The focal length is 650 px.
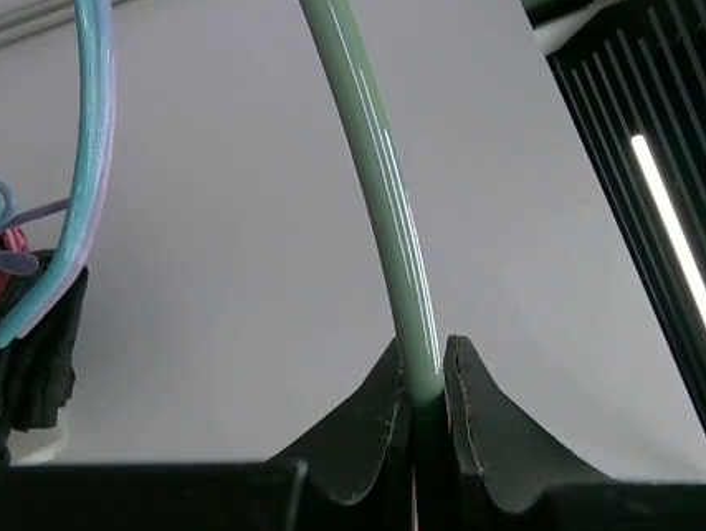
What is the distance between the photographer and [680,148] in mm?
2585

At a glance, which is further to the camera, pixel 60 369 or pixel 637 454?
pixel 637 454

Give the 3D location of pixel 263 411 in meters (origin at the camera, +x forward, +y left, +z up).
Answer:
(0.930, 0.123, -0.205)

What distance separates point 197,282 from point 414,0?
19.83 inches

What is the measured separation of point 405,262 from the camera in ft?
0.34

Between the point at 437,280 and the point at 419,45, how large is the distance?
1.109 feet

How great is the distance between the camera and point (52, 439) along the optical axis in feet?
2.83

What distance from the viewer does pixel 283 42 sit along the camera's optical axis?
0.92 metres

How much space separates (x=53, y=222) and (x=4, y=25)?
267 millimetres

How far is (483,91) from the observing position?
0.92m

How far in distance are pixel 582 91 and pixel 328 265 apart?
2.73 meters

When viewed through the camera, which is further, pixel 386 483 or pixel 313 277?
pixel 313 277

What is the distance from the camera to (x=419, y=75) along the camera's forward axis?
920mm

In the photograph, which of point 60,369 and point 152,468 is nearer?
point 152,468

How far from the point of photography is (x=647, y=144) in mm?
2837

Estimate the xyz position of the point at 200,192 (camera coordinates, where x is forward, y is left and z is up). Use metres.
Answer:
(0.928, 0.209, 0.101)

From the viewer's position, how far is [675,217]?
9.273 ft

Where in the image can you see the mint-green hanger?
[366, 146]
